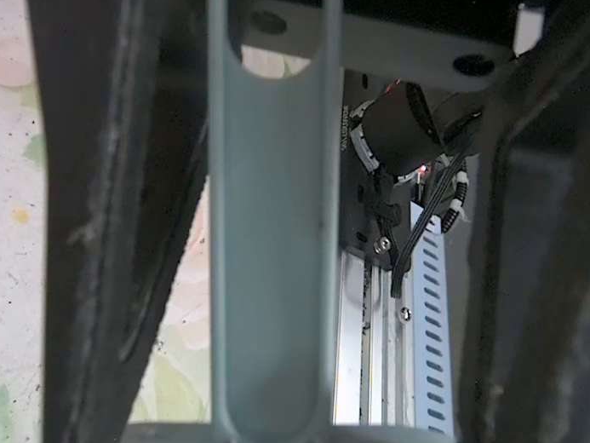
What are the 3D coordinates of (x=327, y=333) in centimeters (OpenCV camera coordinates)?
(0.4, 1.5, 8.6)

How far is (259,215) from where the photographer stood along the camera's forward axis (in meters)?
0.082

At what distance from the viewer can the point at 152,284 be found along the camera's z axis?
8.5cm

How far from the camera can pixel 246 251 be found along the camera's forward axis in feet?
0.272

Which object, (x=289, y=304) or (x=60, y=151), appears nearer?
(x=60, y=151)

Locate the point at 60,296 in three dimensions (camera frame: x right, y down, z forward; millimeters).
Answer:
(-27, 8, 64)

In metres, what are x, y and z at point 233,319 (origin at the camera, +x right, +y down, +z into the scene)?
(-0.009, 0.013, 0.085)

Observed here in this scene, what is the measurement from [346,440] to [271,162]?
0.137ft

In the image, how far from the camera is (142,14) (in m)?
0.061

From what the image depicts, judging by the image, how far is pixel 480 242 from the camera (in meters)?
0.094

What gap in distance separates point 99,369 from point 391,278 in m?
0.381

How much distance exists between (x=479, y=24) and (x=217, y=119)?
0.049 meters

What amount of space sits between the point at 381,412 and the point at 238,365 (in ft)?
1.080

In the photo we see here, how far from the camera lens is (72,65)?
61 millimetres

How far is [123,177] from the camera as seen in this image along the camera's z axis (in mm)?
64

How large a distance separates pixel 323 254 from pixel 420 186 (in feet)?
1.392

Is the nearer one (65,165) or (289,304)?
(65,165)

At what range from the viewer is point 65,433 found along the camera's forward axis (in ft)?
0.215

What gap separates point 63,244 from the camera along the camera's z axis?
0.064m

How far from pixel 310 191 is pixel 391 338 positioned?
0.355 metres
